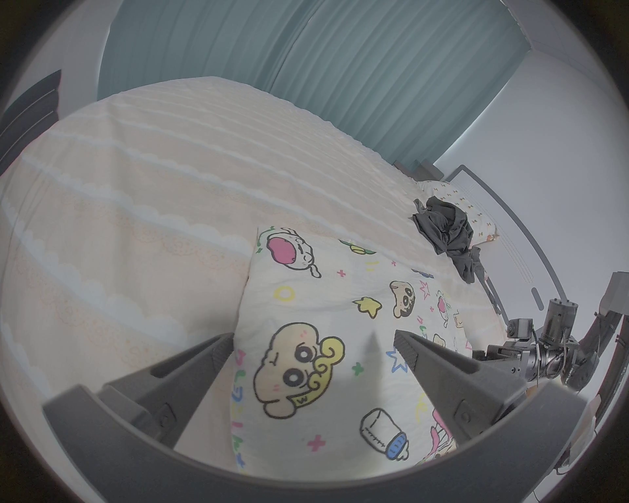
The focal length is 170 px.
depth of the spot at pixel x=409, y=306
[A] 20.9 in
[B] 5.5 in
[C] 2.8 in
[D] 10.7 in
[B] 5.5 in
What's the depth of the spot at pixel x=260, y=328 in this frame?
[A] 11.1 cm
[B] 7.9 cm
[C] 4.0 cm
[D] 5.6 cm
[B] 7.9 cm
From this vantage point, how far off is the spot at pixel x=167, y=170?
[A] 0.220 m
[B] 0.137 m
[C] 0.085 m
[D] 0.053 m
[B] 0.137 m
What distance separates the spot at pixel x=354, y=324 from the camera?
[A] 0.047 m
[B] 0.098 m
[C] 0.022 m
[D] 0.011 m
[B] 0.098 m
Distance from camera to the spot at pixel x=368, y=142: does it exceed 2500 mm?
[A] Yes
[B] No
[B] No
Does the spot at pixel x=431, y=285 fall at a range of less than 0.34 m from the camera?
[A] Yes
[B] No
[A] Yes
